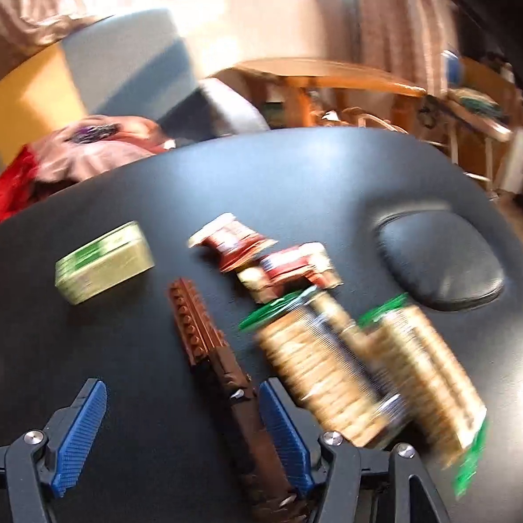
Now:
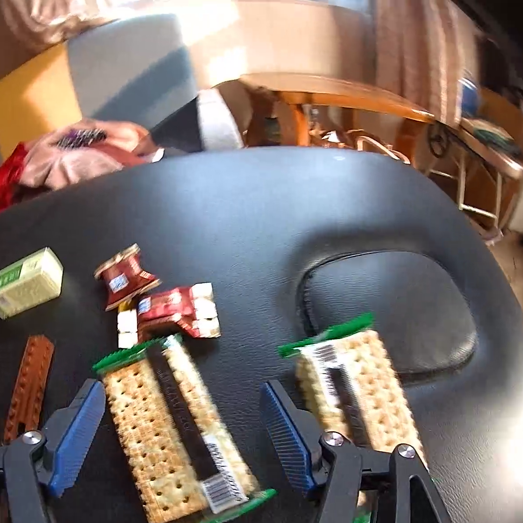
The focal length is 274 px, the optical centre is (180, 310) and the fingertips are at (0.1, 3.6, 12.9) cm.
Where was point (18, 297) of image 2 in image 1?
[101, 276]
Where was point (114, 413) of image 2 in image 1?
[281, 364]
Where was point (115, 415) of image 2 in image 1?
[284, 364]
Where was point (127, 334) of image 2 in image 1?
[261, 290]
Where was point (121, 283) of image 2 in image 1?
[232, 246]
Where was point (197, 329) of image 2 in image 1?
[322, 280]
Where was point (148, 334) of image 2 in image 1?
[282, 287]
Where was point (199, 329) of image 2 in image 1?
[324, 280]
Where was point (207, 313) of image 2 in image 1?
[325, 266]
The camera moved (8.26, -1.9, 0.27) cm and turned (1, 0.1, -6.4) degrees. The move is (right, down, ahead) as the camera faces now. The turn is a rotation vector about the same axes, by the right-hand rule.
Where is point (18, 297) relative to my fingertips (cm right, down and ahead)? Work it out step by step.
Match in image 1: (101, 276)
Lens distortion: too large to triangulate
Estimated depth: about 21.2 cm
Right of the camera: about -14.3 cm
Down from the camera: about -1.1 cm
From the fingertips = (right, down, depth) - fingertips = (-14.3, -1.1, 21.2) - (0.1, 3.6, 12.9) = (-14.4, -4.7, 8.3) cm
If I closed now, would that point be between the fingertips? no
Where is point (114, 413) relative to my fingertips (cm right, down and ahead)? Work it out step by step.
Match in image 1: (281, 364)
Lens distortion: small
Corrected for the turn = (281, 364) rotated by (-1, -0.1, 6.4) degrees = (274, 380)
Parallax in x = 274 - 114 = 160 px
Pixels from centre = 274 - 180 = 94 px
Depth = (focal length * move right - pixels from centre * move ahead) / parallax = (274 * 8.26 - 94 * 0.27) / 160 = (2263.24 - 25.38) / 160 = 2237.86 / 160 = 14.0 cm
Right of the camera: about -3.6 cm
Down from the camera: about 5.6 cm
From the fingertips = (right, down, depth) - fingertips = (-3.6, 5.6, 14.0) - (0.1, 3.6, 12.9) = (-3.7, 2.0, 1.1) cm
If I closed now, would that point be between the fingertips? no
